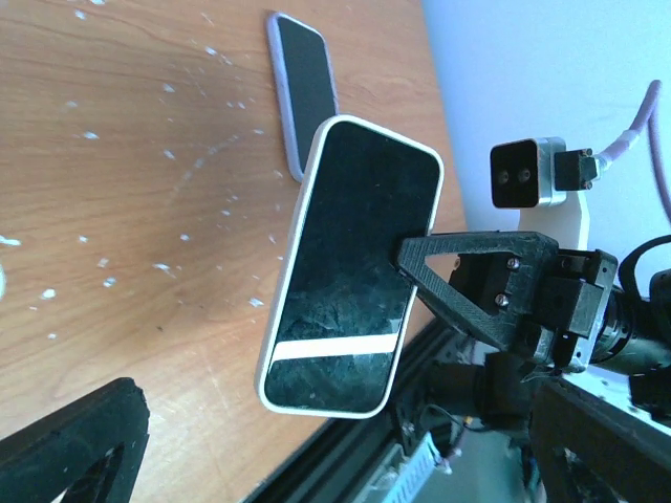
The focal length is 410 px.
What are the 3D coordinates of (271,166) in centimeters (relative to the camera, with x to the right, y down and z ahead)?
(-5.2, -7.3, 34.6)

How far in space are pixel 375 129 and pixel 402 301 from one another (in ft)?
0.298

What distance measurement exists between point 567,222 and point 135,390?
0.242 m

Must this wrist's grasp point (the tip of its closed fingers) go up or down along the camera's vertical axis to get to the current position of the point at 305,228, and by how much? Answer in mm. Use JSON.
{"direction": "up", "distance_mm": 46}

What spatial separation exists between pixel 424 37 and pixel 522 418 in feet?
1.905

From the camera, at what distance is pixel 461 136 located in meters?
0.726

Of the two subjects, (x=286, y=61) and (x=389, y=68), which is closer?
(x=286, y=61)

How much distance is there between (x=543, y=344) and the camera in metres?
0.208

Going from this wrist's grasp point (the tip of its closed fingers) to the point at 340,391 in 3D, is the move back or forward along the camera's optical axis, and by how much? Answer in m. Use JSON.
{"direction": "forward", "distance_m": 0.116}

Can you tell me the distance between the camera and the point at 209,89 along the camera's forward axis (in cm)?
30.2

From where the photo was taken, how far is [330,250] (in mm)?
200

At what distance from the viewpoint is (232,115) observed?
12.51 inches

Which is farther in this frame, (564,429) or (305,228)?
(305,228)

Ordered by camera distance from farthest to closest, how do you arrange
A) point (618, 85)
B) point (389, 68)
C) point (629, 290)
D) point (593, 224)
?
point (593, 224), point (618, 85), point (389, 68), point (629, 290)

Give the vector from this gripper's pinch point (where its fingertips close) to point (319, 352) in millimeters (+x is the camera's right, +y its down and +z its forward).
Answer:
(-8, 15, 108)

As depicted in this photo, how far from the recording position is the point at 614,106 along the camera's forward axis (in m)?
0.599

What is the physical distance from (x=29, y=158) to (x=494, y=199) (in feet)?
0.882

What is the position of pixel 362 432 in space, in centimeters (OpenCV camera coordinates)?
(2.9, 17.6, 40.0)

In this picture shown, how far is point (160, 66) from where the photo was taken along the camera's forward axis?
0.891ft

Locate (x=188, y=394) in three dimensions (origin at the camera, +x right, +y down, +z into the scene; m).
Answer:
(-0.092, 0.091, 0.260)

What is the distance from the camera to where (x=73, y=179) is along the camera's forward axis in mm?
221

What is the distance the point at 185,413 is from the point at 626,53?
2.354 feet

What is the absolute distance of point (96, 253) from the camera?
22.6 centimetres

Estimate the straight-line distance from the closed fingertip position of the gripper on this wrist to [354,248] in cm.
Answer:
11.7

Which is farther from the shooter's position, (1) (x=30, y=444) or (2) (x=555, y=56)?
(2) (x=555, y=56)

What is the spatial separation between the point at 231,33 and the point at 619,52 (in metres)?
0.567

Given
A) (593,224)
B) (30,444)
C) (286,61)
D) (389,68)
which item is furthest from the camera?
(593,224)
